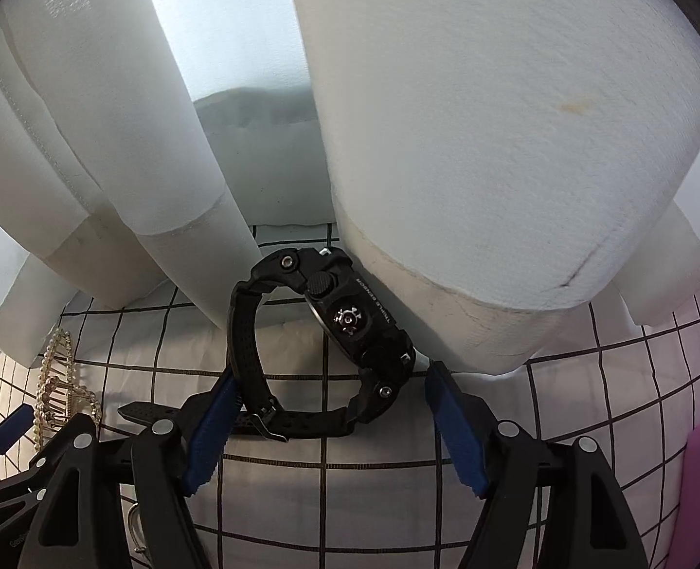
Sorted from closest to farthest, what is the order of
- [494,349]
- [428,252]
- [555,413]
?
[428,252]
[494,349]
[555,413]

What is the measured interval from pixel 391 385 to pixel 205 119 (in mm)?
135

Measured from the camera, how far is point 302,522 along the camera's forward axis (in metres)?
0.093

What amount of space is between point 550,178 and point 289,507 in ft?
0.441

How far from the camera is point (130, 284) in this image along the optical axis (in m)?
0.148

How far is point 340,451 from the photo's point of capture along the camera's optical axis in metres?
0.108

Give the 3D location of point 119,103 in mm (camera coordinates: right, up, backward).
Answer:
(-56, 46, -48)

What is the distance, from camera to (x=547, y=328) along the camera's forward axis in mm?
68

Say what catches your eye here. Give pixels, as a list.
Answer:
- black watch (320,339)
- clip (55,382)

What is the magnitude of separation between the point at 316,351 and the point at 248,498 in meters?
0.075

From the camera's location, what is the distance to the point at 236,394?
0.096m

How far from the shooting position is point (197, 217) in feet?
0.282

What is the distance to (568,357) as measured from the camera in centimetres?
11.4

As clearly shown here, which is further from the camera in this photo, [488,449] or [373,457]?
[373,457]

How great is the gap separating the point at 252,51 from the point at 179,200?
0.069 metres

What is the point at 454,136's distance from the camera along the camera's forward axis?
1.42 inches

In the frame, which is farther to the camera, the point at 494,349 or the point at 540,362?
the point at 540,362

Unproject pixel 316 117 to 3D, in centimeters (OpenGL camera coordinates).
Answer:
(-1.3, 7.1, -11.3)
